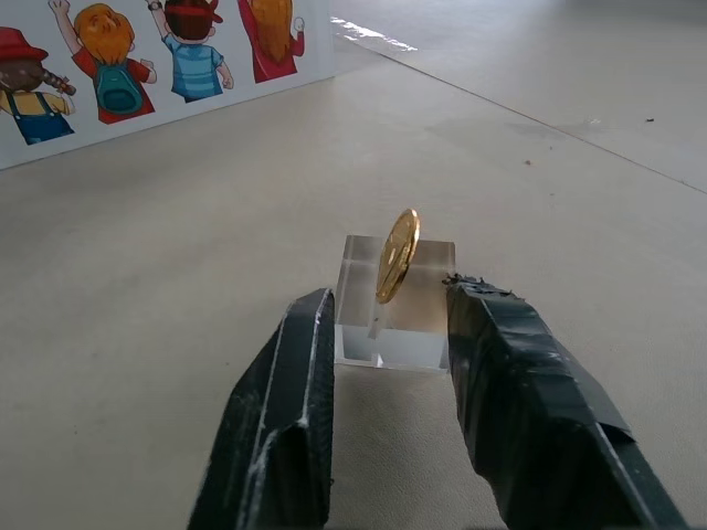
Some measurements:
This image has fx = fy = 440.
- the surface at <102, 424> depth estimate: 4.2 inches
- the surface at <593, 272> distance from lens: 5.2 inches
- range the surface at <387, 35> to the surface at <545, 187>: 6.4 inches
- the surface at <545, 187> depth: 6.3 inches
- measured distance the surface at <396, 236> to the surface at <611, 359>: 2.6 inches
